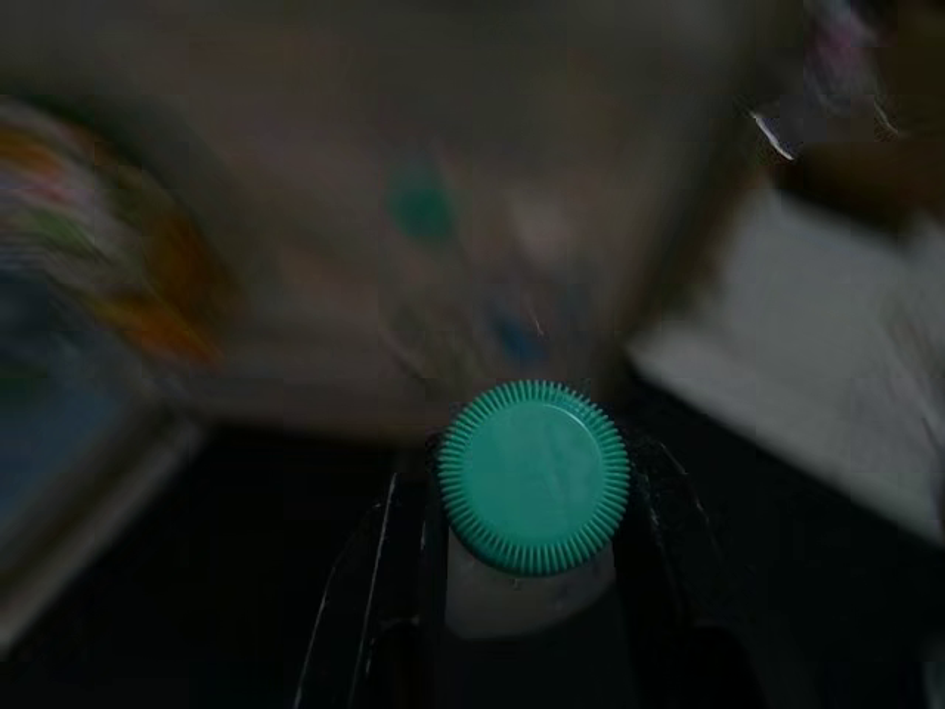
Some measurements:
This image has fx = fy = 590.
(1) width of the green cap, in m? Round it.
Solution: 0.03 meters
